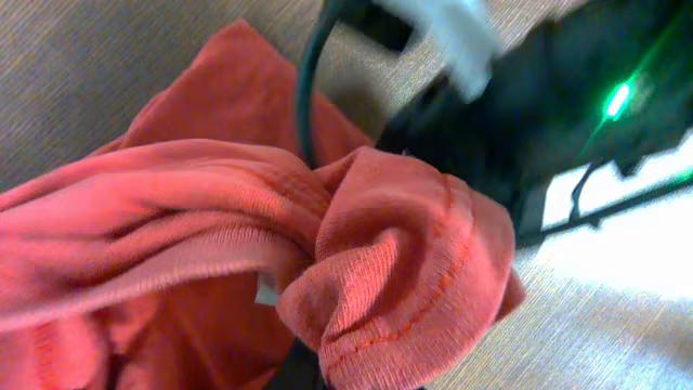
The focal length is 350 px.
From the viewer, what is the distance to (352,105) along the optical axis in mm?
232

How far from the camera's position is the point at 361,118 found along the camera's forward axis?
0.766 feet

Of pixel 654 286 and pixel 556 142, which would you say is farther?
pixel 654 286

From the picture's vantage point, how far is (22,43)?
0.662ft

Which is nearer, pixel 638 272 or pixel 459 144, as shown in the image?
pixel 459 144

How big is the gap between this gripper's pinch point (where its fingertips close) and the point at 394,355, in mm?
33

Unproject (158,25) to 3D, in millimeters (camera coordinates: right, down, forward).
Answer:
(-115, -104, 212)

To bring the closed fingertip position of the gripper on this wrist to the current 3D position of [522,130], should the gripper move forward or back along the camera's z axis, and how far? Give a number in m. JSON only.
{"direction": "forward", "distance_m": 0.027}

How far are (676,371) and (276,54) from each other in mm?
392

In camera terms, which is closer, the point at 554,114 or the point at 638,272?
the point at 554,114

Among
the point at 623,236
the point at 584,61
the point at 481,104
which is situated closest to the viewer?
the point at 584,61

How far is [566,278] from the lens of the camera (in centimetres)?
26.3

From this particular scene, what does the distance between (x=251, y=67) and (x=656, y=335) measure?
1.197 feet

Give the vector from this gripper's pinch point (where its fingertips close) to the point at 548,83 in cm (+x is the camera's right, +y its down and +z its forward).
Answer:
(6.6, -7.0, 1.8)

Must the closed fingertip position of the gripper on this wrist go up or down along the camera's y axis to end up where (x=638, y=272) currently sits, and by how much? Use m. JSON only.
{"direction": "down", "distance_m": 0.027}

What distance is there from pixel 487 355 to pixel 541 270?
0.075 meters

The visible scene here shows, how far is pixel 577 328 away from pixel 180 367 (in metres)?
0.276

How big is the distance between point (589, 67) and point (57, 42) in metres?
0.268

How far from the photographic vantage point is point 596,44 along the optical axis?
0.340 feet

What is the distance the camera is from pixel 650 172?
0.270 m

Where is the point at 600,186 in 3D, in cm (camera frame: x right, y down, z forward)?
(19.2, -0.7, 26.4)

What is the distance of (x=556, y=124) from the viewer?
0.381 feet

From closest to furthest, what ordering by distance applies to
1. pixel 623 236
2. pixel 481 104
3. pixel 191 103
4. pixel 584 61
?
pixel 584 61 < pixel 481 104 < pixel 191 103 < pixel 623 236

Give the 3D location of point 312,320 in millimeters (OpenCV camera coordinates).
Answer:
(-8, 28, 79)

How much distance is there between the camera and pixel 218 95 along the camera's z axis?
0.203 m

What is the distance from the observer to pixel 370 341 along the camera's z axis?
0.227ft

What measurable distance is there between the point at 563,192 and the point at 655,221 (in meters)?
0.086
